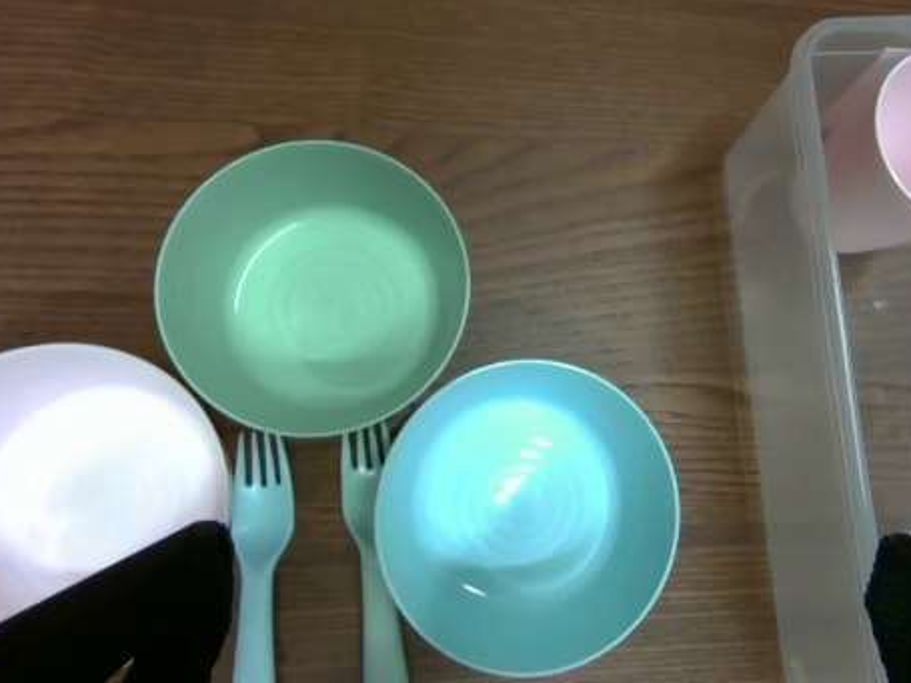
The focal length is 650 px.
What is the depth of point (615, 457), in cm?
29.4
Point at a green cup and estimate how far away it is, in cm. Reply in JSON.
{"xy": [315, 283], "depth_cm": 29.8}
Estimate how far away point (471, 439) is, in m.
0.296
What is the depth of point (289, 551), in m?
0.279
